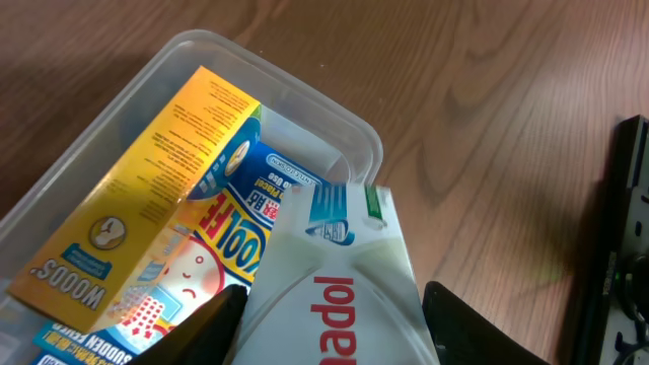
Q1. Am I right that pixel (461, 333) is closer to the camera than pixel (125, 235), or not? Return a boolean.
A1. True

Q2. From where this photo was taken, how far away is pixel (462, 261)? [m] Round it.
A2. 0.29m.

Q3. Report the depth value at pixel (487, 239). [m] Round it.
A3. 0.30m.

Q4. Measure pixel (125, 235) to pixel (487, 239), straight line. [m] Round it.
A4. 0.28m.

Q5. From where this photo was taken, how far away is pixel (201, 265)? [m] Round it.
A5. 0.21m.

Q6. Estimate how far from the lens pixel (234, 111) is. [m] Round it.
A6. 0.18m.

